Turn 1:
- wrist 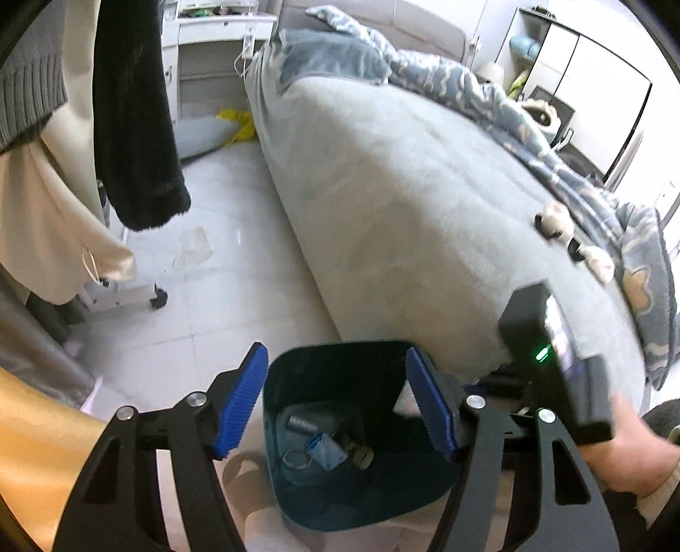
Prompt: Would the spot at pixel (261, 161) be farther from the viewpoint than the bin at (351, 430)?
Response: yes

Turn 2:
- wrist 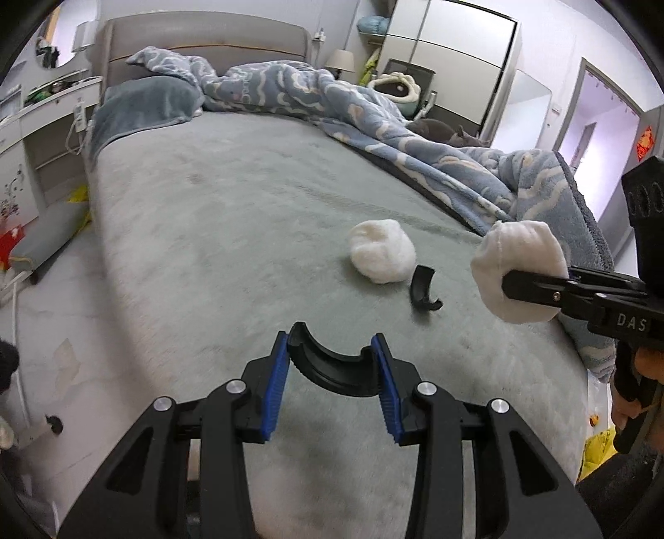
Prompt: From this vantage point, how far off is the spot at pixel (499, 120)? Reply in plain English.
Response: The camera sees the spot at pixel (499, 120) at a depth of 153.5 cm.

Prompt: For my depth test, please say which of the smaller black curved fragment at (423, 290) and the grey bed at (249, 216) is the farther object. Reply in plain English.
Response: Given the smaller black curved fragment at (423, 290) and the grey bed at (249, 216), the farther one from the lens is the grey bed.

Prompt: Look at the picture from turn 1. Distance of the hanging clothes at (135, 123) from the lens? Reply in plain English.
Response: The image puts the hanging clothes at (135, 123) at a depth of 22.0 cm.

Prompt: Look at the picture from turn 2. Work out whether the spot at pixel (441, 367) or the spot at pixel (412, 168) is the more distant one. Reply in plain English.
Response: Of the two, the spot at pixel (441, 367) and the spot at pixel (412, 168), the farther is the spot at pixel (412, 168).

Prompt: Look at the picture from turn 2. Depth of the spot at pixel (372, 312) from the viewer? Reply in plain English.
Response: The spot at pixel (372, 312) is at a depth of 21.6 cm.

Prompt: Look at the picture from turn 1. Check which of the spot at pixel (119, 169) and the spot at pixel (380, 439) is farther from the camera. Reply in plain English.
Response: Between the spot at pixel (119, 169) and the spot at pixel (380, 439), the greater distance from the camera belongs to the spot at pixel (380, 439).

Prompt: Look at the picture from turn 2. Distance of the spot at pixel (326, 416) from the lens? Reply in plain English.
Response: The estimated depth of the spot at pixel (326, 416) from the camera is 14.6 cm.

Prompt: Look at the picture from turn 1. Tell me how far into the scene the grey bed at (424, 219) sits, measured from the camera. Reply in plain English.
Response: The grey bed at (424, 219) sits 31.4 cm from the camera.

